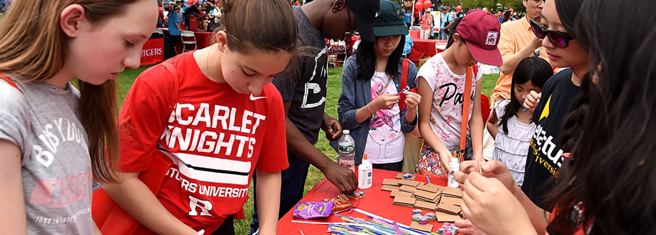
Q: What would you say the width of the girl wearing maroon cap at (452, 90) is (feet)?
A: about 1.0 ft
Q: How much is the distance from the maroon baseball cap at (481, 36) to the purple candy bag at (312, 209) (feet)?
A: about 3.5 ft
Q: How far does the maroon baseball cap at (481, 36) extend at its longest (feet)?
A: about 0.9 ft
Q: Estimate the plastic water bottle at (347, 151)'s real width, not how big it looks in the image. (in feet)
A: about 0.2 ft
Q: Estimate the maroon baseball cap at (481, 36)'s real width, not how big it looks in the image. (in feet)
A: about 0.5 ft
Q: length the plastic water bottle at (347, 151) please
(in feet)
A: about 0.6 ft
